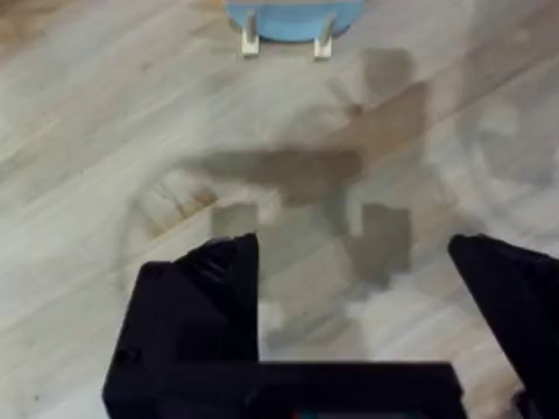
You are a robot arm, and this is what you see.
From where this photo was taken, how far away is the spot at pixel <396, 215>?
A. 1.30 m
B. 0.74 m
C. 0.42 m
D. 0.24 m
C
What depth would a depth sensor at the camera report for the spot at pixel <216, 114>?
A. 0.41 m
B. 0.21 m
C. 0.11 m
A
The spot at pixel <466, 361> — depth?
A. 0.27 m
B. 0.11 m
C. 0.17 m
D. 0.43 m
D
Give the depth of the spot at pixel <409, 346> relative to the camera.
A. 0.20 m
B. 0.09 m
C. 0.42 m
C
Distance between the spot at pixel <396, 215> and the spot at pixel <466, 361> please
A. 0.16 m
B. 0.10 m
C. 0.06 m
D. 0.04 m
A
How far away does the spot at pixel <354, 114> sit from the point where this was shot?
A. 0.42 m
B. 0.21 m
A
